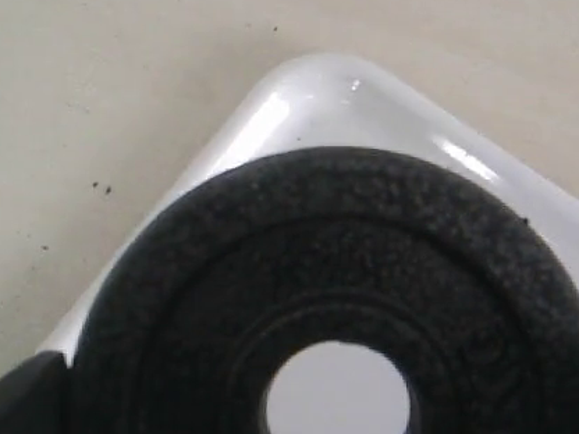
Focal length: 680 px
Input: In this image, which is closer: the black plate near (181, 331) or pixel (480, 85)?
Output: The black plate near (181, 331) sits closer.
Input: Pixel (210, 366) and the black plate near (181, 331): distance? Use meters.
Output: roughly 0.007 meters
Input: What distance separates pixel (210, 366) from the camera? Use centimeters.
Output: 10.4 centimeters or so.
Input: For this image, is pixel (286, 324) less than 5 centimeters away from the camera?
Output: No
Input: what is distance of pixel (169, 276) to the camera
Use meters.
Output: It's 0.105 meters away.
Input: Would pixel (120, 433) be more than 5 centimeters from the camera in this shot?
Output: Yes
